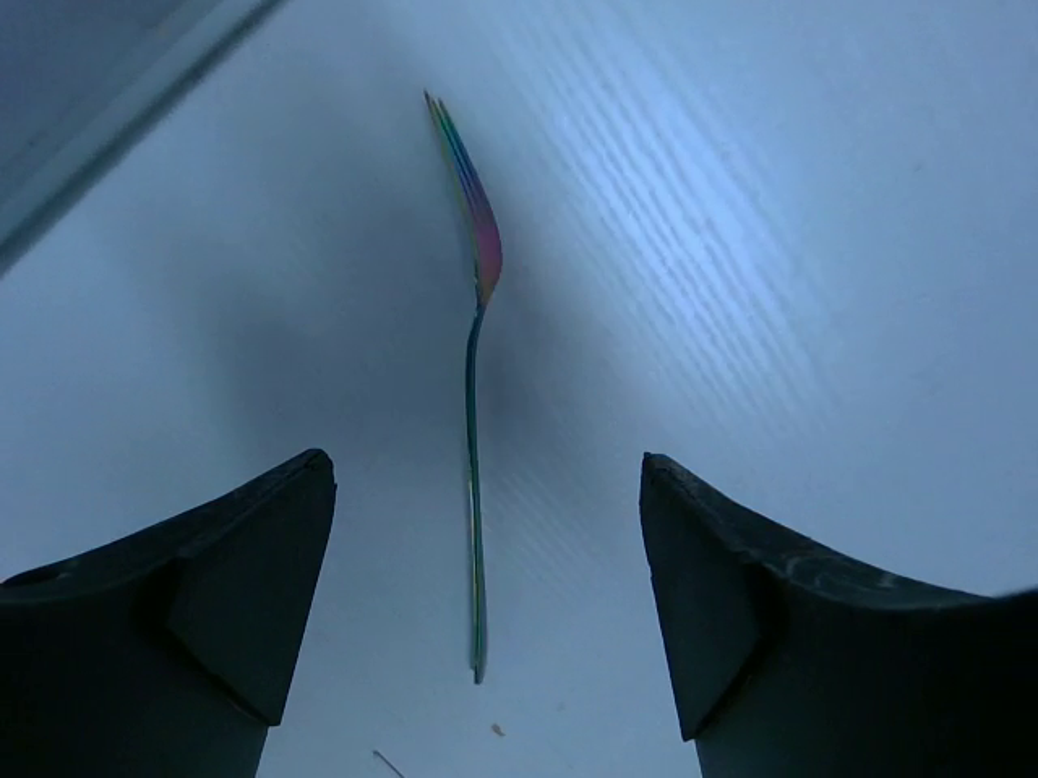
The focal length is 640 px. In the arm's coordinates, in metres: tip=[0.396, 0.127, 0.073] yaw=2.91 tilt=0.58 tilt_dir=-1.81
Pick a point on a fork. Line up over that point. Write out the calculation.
Fork: pixel (484, 261)
Going straight down, the gripper lands at: (491, 383)
Offset right in the picture ≈ -0.002 m
Offset up in the picture ≈ 0.041 m
Picture right, in the arm's axes = (cos(yaw), sin(yaw)) = (cos(2.91), sin(2.91)) = (-0.973, 0.230)
Picture up, in the arm's axes = (-sin(yaw), cos(yaw)) = (-0.230, -0.973)
Move = offset right · picture right + offset up · picture up = -0.002 · (-0.973, 0.230) + 0.041 · (-0.230, -0.973) = (-0.007, -0.040) m
Target = tip + move = (0.396, 0.127) + (-0.007, -0.040) = (0.389, 0.087) m
Length of the move = √((-0.007)² + (-0.040)²) = 0.041 m
Lined up already (within 0.02 m)? 0.041 ≥ 0.02, so no
